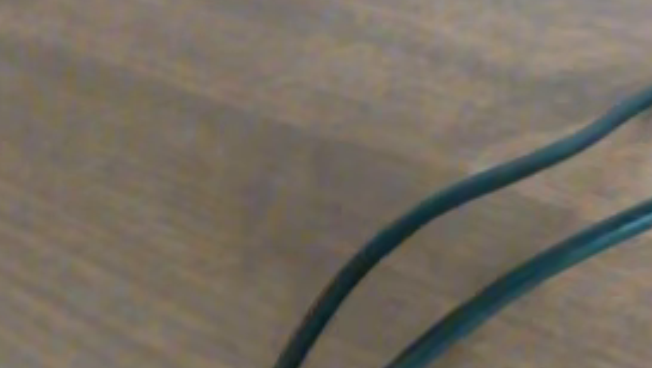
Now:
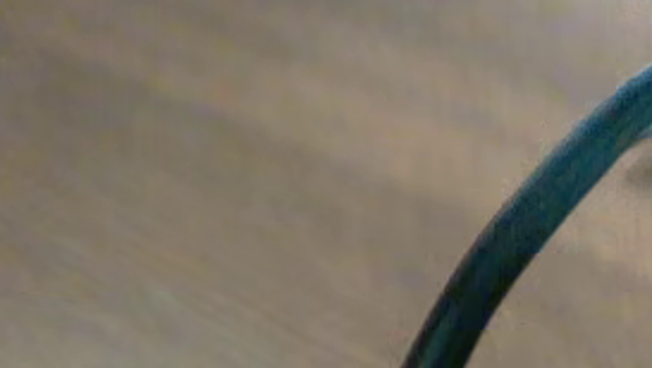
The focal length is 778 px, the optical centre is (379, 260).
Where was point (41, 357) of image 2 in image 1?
out of view
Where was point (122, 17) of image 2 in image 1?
out of view
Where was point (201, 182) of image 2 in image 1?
[24, 167]
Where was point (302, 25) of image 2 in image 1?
out of view
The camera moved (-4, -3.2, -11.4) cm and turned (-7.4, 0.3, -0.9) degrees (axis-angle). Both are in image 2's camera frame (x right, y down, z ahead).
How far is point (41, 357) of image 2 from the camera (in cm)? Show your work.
Match in image 1: out of view, so can't triangulate
Depth by eye ≈ 37.2 cm
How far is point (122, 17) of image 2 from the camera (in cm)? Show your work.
Match in image 1: out of view, so can't triangulate
Depth by eye ≈ 41.9 cm
